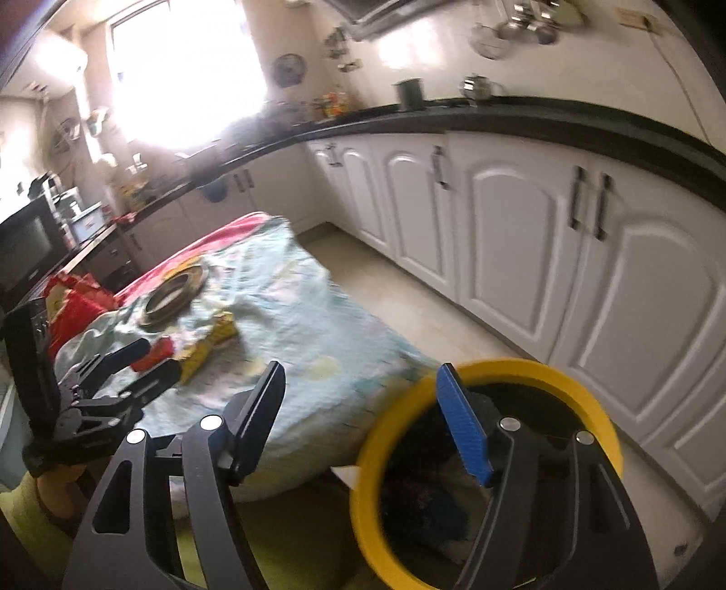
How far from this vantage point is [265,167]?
1.506 meters

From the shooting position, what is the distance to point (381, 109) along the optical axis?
1.157 metres

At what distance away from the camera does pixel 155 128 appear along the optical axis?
1.360 m

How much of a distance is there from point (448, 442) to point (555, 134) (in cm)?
56.6

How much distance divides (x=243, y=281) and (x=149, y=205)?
141.1cm

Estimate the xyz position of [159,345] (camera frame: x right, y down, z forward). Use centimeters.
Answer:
(-31.5, 7.3, 34.8)

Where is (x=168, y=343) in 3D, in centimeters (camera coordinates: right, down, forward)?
(-30.3, 7.1, 35.8)

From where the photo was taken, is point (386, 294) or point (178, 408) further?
point (386, 294)

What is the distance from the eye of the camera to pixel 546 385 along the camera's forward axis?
0.246 m

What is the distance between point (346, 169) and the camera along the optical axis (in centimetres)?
122.0

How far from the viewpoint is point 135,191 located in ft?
4.444

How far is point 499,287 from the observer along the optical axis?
2.376ft

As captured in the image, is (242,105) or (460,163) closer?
(460,163)

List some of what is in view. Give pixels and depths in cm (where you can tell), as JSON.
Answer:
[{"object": "yellow-rimmed black bin", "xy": [535, 368], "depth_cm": 25.8}, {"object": "steel plate", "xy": [174, 293]}, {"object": "yellow wrapper", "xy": [213, 343], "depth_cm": 33.8}, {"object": "red packet", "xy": [156, 354], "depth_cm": 34.5}, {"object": "pale blue patterned cloth", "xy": [308, 336], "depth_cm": 33.2}]

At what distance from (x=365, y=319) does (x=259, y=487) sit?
0.738 ft

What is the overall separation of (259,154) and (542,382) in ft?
5.732

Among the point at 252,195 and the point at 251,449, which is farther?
the point at 252,195

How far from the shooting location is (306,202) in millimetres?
1739
